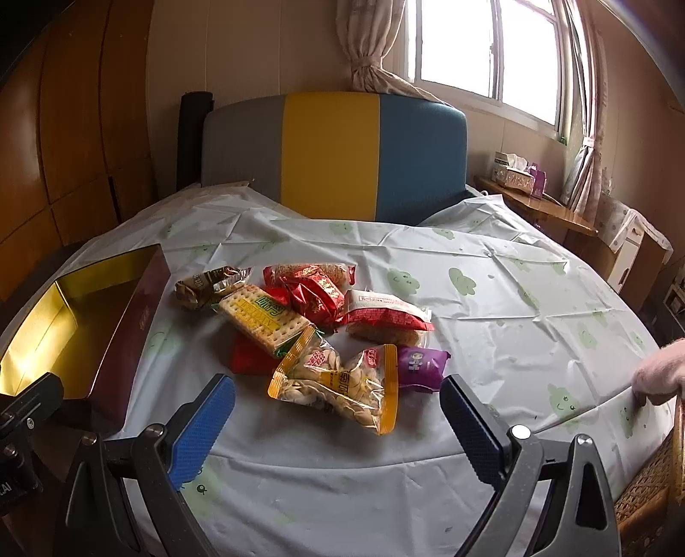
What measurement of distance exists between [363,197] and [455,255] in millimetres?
626

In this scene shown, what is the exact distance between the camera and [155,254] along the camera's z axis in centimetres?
29.6

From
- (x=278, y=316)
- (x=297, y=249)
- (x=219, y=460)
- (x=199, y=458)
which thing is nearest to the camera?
(x=199, y=458)

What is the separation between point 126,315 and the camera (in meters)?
0.204

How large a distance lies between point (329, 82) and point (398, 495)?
1.386 m

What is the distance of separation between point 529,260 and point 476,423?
52.3 cm

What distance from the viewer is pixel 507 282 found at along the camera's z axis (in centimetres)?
36.5

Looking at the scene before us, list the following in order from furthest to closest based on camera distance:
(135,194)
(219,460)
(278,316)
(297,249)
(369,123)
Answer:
(135,194) > (369,123) > (297,249) > (278,316) > (219,460)

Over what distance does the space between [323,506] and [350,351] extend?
0.147 metres

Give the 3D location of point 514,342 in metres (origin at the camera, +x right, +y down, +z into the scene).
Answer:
(0.215, 0.052, 0.263)

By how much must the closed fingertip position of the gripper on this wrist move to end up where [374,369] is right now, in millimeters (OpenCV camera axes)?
(30, 21, 81)

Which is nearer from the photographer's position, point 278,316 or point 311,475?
point 311,475

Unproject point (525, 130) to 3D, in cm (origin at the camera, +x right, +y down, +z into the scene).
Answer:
(106.6, -95.2, 96.8)

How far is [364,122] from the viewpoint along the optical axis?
2.733 feet

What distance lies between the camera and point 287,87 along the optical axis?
934 mm

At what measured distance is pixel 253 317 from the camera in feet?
0.761

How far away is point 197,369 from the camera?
0.721 feet

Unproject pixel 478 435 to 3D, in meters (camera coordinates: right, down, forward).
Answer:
(0.047, 0.045, 0.069)

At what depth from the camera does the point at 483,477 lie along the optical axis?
6.0cm

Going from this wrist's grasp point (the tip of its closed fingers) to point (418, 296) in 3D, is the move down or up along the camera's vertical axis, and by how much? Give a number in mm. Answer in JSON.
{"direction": "up", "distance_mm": 40}

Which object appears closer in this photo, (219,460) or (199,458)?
(199,458)

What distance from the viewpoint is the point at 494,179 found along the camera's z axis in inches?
41.30

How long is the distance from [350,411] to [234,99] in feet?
4.651

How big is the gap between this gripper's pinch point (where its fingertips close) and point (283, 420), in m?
0.094

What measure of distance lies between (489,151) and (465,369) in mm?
1390

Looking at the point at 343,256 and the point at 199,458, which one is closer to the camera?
the point at 199,458

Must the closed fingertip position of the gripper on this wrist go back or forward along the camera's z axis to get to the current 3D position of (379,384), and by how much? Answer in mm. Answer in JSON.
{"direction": "forward", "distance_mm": 71}
